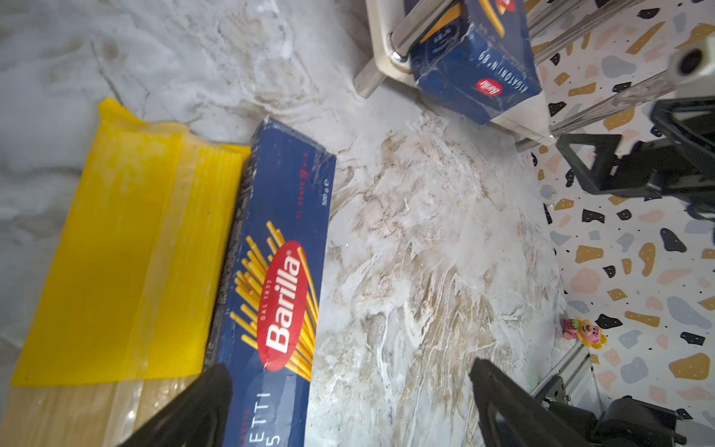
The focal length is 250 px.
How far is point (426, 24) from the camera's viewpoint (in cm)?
23.2

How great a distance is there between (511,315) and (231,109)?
49.4 centimetres

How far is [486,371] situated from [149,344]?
17.5 centimetres

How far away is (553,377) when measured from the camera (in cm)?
47.2

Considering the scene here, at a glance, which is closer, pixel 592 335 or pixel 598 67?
pixel 592 335

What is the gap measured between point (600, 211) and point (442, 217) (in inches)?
18.97

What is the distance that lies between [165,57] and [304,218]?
0.536 feet

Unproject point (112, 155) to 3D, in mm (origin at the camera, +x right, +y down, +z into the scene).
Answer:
(-149, -45, 155)

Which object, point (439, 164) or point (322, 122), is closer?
point (322, 122)

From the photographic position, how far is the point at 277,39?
0.861 ft

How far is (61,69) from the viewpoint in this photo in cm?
16.4

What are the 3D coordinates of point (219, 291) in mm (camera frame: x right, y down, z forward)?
(-92, 38, 173)

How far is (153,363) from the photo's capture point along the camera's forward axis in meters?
0.145

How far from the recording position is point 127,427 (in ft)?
0.441

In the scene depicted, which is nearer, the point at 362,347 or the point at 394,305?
the point at 362,347

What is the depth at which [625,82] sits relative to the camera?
1.739 feet

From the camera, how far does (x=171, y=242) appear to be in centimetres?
16.0

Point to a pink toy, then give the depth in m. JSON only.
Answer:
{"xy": [584, 332], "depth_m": 0.511}
